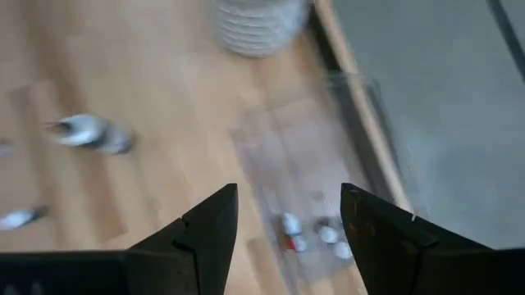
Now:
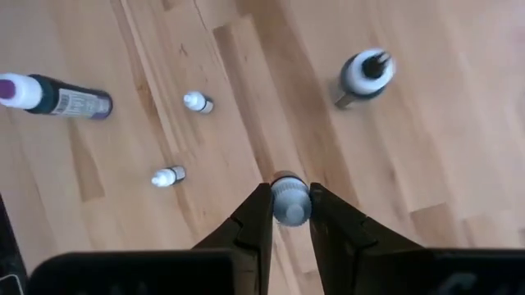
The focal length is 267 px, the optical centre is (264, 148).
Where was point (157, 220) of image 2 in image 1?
out of view
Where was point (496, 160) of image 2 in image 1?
hidden
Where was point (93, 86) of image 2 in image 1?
out of view
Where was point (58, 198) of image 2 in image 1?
out of view
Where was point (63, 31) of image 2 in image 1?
out of view
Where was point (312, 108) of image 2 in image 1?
[93, 153]
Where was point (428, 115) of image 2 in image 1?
[180, 156]
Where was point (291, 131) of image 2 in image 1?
[75, 171]
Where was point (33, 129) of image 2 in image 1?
out of view
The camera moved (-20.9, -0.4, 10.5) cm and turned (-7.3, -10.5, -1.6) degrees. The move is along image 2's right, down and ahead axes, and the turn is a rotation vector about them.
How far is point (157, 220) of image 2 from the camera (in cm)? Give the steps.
Same point in image 1: out of view, so can't triangulate
Depth by eye ~ 30.2 cm
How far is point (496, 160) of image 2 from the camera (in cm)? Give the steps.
Same point in image 1: hidden, so can't triangulate
Depth by eye ~ 25.5 cm
